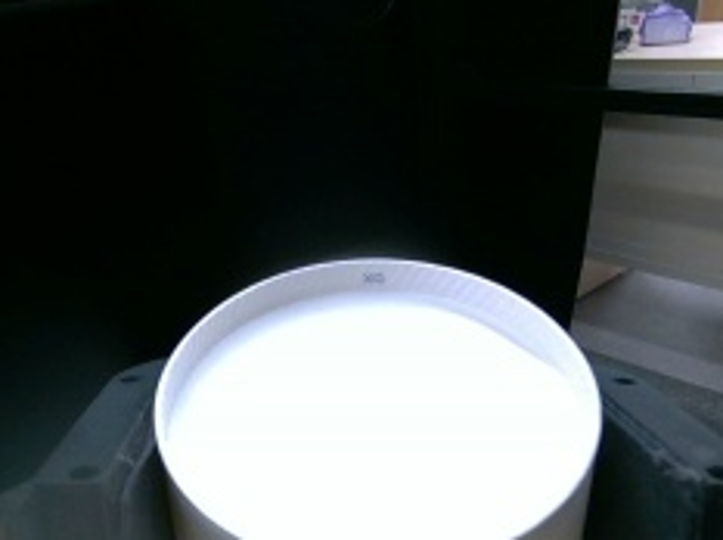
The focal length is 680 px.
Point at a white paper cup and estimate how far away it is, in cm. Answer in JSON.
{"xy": [380, 414], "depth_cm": 8.4}
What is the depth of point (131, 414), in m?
0.086
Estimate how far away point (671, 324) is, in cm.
189.5
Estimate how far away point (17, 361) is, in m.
0.710
